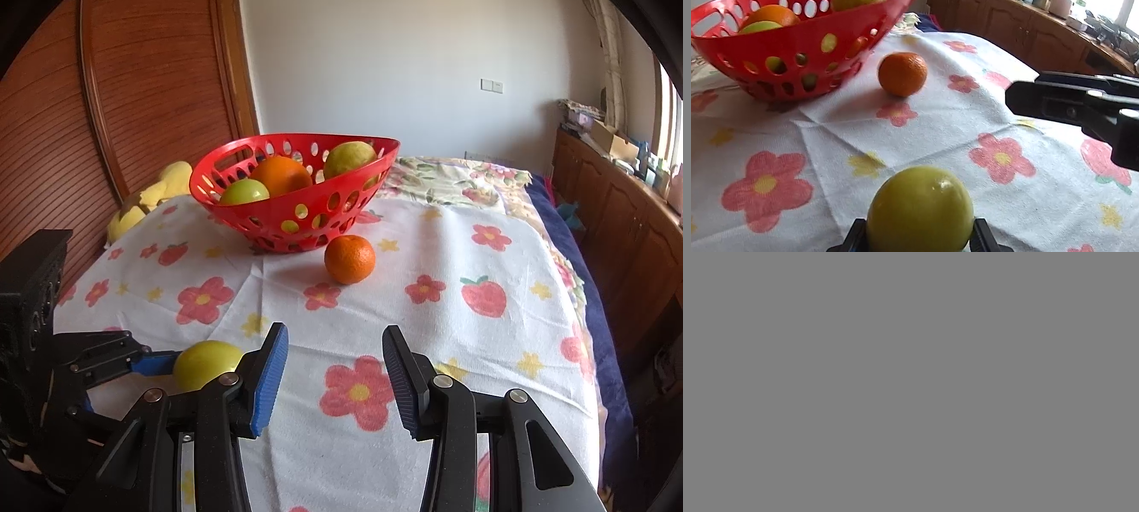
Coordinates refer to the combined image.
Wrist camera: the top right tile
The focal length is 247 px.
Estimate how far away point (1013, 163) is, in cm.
18.8
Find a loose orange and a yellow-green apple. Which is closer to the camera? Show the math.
Loose orange: pixel (902, 73), depth: about 20.2 cm
Yellow-green apple: pixel (919, 221), depth: about 9.3 cm
Depths: 9.3 < 20.2
Closer: yellow-green apple
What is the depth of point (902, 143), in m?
0.185
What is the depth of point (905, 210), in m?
0.095
